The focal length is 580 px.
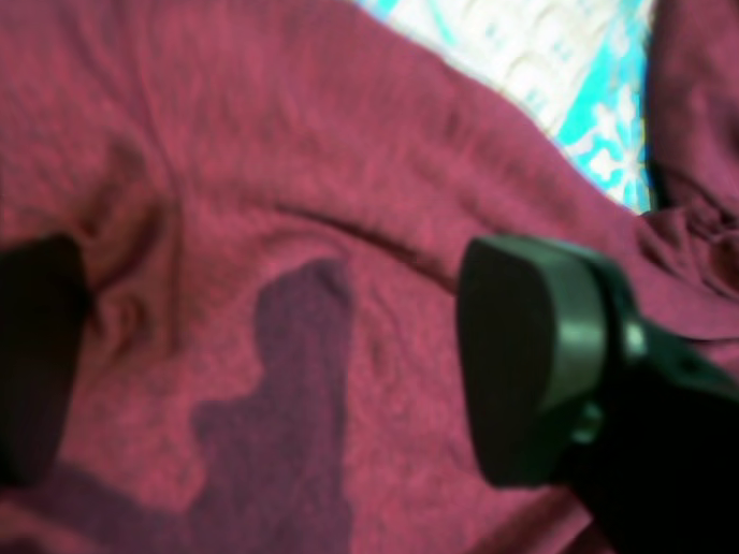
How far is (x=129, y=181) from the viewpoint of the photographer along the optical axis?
0.137 meters

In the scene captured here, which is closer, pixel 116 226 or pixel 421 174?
pixel 116 226

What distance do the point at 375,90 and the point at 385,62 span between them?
10mm

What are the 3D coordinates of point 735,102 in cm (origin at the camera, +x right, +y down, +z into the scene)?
(19.0, -9.1, 34.0)

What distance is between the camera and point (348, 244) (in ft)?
0.575

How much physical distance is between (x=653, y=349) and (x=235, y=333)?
0.101 metres

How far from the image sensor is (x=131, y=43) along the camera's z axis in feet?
0.463

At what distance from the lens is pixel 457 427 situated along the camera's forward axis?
195 millimetres

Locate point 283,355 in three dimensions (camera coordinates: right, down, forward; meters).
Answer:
(-0.024, 0.022, 0.157)

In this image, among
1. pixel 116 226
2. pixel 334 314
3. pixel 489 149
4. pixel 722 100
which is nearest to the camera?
pixel 116 226

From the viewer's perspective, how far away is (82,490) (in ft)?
0.405

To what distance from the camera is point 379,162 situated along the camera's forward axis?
187mm

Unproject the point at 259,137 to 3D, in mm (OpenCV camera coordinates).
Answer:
(-30, -38, 159)

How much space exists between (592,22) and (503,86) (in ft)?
0.226

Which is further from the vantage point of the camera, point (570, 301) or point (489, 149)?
point (489, 149)

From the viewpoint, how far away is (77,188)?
12.9 cm

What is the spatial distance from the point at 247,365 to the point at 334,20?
10.8cm

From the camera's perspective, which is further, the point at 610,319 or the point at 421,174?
the point at 421,174

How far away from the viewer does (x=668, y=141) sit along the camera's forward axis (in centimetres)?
31.1

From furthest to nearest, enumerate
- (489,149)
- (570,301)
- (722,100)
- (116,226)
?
(722,100) → (489,149) → (116,226) → (570,301)

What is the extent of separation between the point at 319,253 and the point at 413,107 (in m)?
0.065

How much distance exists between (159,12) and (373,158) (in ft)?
0.242

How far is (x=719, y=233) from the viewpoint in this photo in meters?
0.320
